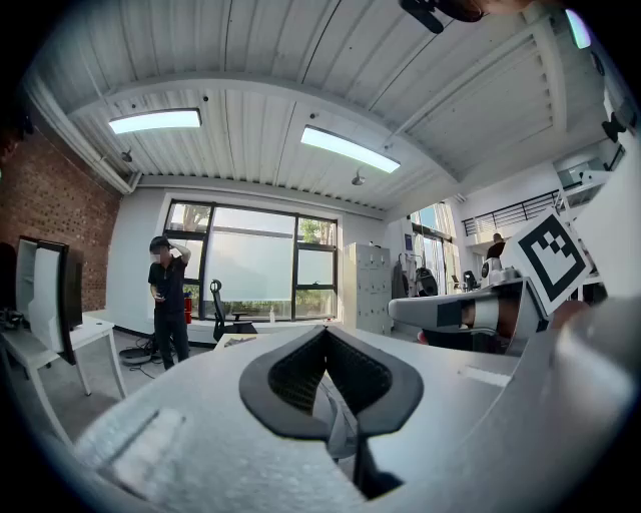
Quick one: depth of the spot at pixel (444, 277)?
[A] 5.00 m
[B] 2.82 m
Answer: A
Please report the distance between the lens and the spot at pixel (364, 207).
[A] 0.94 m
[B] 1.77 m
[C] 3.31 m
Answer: C
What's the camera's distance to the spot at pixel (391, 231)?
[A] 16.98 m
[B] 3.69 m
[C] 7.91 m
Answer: B
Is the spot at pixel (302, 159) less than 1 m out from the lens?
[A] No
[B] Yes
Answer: A
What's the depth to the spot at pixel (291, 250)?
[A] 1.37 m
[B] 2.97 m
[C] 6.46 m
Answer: B
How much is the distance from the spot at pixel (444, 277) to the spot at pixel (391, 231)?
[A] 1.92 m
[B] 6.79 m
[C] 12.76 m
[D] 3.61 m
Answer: D
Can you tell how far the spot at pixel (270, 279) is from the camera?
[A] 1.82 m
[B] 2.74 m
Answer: B
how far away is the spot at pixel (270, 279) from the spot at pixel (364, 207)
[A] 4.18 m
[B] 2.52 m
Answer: B
